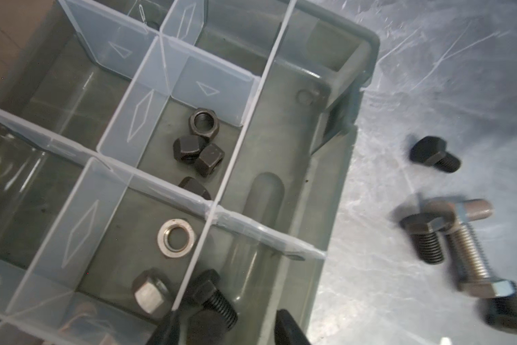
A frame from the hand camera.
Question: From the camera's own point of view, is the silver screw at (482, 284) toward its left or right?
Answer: right

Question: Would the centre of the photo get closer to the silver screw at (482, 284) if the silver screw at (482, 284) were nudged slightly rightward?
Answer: no

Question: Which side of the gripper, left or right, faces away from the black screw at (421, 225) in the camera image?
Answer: left

